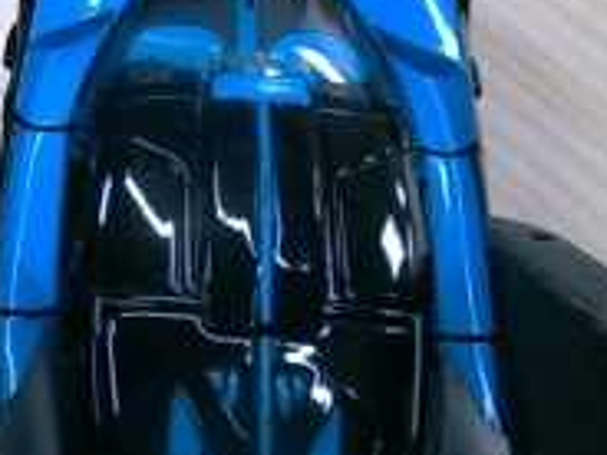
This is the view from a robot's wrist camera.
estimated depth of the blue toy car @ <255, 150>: 0.080 meters.
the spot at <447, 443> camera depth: 0.079 meters.
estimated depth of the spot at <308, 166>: 0.081 meters.
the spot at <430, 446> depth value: 0.079 meters.
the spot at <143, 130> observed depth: 0.080 meters.
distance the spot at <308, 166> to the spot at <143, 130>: 0.019 meters.
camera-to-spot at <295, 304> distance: 0.077 meters.
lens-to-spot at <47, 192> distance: 0.079 meters.
